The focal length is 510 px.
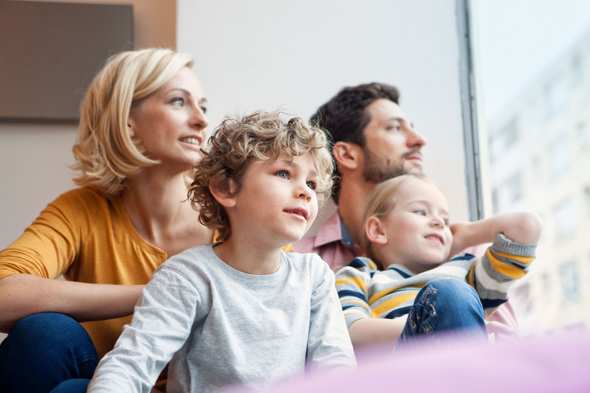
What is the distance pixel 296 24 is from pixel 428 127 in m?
0.65

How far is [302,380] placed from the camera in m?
0.39

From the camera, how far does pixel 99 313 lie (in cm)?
104

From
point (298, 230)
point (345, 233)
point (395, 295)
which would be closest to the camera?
point (298, 230)

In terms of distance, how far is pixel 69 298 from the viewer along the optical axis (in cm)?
102

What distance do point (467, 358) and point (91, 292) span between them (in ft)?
2.91

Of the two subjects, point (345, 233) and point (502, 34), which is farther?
point (502, 34)

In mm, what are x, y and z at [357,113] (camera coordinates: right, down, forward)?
(213, -280, 1715)

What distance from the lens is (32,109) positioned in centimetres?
194

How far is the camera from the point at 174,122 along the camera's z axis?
1367 mm

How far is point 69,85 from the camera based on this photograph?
1961 millimetres

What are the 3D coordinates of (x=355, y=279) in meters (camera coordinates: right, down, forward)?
(0.15, 0.20, 1.25)

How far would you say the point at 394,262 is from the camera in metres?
1.39

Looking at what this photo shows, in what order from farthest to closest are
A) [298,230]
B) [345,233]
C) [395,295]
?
1. [345,233]
2. [395,295]
3. [298,230]

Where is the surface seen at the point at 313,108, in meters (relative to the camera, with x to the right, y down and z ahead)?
(0.07, -0.33, 1.89)

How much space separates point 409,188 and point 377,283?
1.05ft

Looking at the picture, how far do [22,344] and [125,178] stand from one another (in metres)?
0.59

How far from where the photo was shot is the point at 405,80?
6.53 feet

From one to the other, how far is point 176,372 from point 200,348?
0.06 metres

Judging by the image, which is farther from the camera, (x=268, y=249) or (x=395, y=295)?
(x=395, y=295)

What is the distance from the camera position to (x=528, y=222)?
49.6 inches

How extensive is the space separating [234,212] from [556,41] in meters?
1.36

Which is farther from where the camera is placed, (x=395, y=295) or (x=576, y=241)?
(x=576, y=241)
